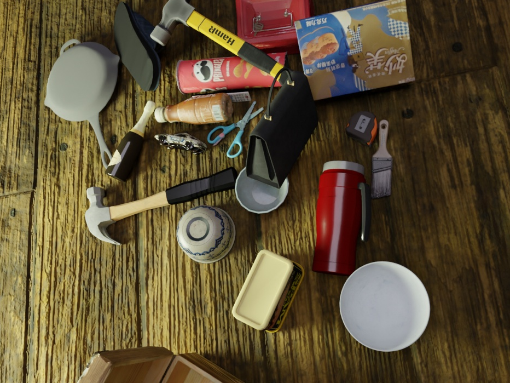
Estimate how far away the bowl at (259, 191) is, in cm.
98.2
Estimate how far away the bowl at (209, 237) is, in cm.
97.7
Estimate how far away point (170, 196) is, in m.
1.010
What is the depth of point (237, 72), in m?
1.014
